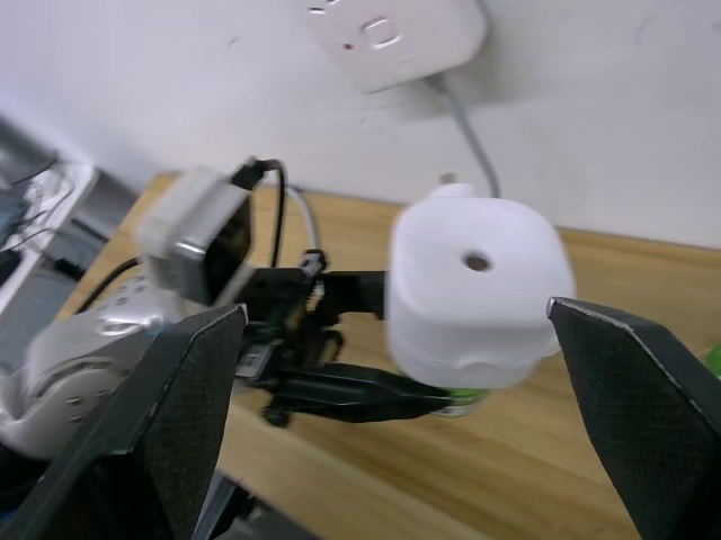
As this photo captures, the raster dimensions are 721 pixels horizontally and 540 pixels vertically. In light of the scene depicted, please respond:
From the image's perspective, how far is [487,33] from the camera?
0.24 metres

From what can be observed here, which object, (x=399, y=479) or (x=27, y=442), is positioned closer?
(x=27, y=442)

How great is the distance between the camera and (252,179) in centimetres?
19.8

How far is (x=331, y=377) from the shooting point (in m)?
0.17

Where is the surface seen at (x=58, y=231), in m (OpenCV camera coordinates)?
(-0.540, -0.075, 0.780)

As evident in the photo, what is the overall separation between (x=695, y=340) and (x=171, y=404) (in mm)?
324

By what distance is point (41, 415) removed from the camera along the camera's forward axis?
8.30 inches

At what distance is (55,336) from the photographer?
9.13 inches

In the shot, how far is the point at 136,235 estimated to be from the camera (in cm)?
15.8

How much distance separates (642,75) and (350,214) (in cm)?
28.9

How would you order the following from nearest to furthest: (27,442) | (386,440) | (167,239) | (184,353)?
(184,353) < (167,239) < (27,442) < (386,440)

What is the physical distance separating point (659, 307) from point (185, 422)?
1.065 feet

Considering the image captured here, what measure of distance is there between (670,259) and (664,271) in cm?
1.1

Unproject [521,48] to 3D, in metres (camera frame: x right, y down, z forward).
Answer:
(0.091, -0.126, 0.244)

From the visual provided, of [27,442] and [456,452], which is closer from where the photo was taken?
[27,442]

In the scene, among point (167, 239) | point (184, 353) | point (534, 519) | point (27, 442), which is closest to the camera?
point (184, 353)

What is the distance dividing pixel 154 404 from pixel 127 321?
7.47 inches

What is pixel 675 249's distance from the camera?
0.31m

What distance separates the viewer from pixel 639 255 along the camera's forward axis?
1.038ft

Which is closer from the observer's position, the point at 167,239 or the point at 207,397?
the point at 207,397

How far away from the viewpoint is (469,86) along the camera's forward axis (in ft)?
0.91

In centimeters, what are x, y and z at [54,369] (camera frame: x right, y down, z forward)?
(-15.0, 4.7, 21.4)

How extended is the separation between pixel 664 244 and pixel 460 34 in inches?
8.60
